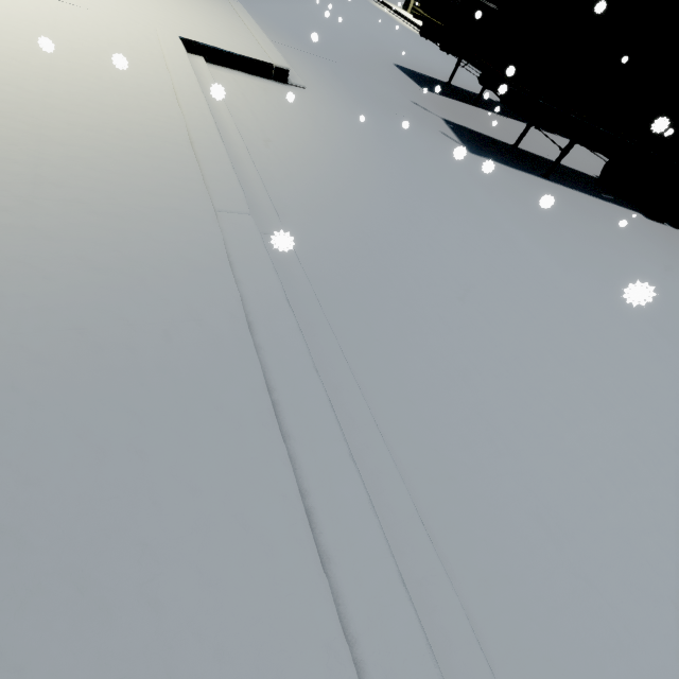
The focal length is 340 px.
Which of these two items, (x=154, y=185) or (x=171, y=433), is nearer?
(x=171, y=433)

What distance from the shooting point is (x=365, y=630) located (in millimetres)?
1513

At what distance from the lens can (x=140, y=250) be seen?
2.50 m

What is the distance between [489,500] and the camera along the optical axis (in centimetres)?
249

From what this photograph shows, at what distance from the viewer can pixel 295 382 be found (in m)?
2.19

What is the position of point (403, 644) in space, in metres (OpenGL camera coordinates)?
(0.29, -1.37, -1.53)

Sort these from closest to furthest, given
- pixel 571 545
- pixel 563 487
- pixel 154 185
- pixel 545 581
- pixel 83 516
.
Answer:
pixel 83 516
pixel 545 581
pixel 571 545
pixel 563 487
pixel 154 185

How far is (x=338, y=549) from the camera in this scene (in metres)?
1.68

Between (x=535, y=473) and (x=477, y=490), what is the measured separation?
0.65 m

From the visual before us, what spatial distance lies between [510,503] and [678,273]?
8818mm

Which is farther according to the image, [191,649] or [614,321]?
[614,321]

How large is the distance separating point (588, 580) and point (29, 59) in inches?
276

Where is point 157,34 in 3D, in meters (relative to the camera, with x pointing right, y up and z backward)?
(-2.89, 4.84, -5.39)

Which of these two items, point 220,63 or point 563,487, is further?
point 220,63

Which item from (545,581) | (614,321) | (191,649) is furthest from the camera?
(614,321)

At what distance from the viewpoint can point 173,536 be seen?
5.01 feet

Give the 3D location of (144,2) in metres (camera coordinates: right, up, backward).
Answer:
(-3.57, 6.17, -6.22)

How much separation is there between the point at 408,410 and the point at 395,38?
21.0 meters

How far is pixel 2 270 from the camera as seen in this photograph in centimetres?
204

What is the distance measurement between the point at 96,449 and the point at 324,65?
1056cm

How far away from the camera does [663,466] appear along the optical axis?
338 cm

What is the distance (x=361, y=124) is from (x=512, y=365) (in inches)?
229

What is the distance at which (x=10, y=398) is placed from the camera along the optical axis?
1.65 meters
